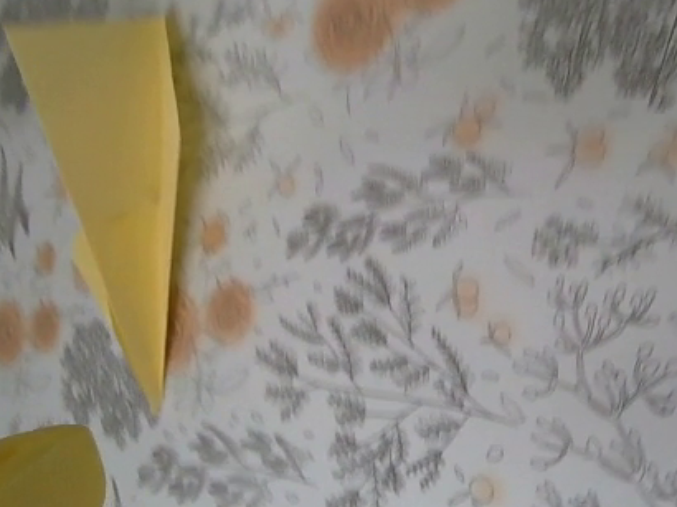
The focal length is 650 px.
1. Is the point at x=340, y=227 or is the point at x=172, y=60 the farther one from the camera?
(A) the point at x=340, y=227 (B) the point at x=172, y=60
B
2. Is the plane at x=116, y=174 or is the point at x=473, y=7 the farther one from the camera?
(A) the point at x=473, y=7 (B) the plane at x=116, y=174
B
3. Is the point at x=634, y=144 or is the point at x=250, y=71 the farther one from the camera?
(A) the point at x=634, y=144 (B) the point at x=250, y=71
B
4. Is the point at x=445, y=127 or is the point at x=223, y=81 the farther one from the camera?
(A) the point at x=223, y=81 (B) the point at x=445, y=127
A
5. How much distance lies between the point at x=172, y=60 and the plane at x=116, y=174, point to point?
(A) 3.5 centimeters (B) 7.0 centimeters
B
